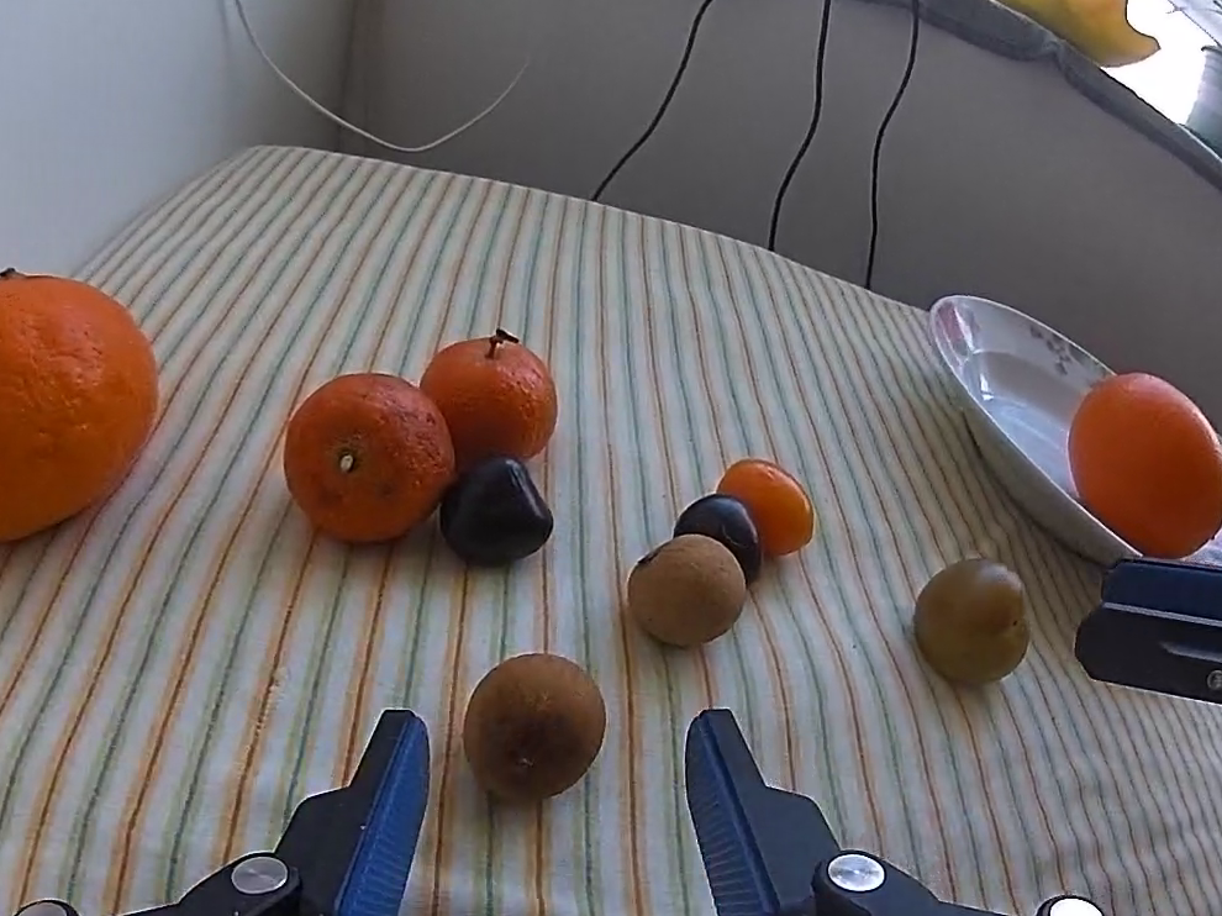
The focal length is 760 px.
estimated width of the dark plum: 2.4 centimeters
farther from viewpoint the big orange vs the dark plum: the dark plum
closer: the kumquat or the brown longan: the brown longan
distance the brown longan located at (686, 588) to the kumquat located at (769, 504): 4.8 centimeters
